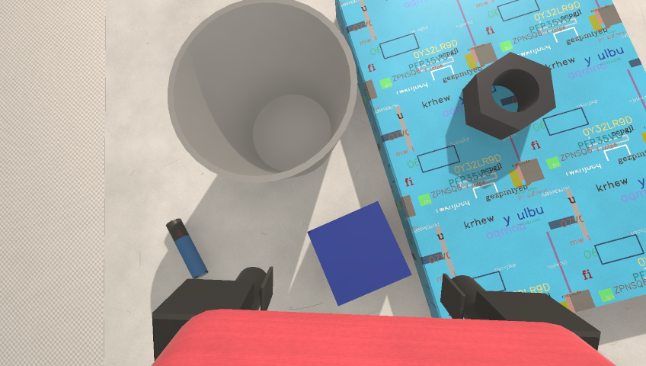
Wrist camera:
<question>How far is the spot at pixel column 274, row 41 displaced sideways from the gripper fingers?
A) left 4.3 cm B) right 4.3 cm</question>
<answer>A</answer>
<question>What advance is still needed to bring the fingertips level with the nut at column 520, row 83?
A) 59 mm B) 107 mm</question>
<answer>A</answer>
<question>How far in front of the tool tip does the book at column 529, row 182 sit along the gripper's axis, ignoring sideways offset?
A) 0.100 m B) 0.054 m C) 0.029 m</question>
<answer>B</answer>
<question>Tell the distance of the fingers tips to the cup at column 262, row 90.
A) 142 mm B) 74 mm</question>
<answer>A</answer>
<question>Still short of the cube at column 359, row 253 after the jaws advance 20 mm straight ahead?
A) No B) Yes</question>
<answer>B</answer>
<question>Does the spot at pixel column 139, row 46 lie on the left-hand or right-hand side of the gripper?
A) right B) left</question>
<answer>B</answer>
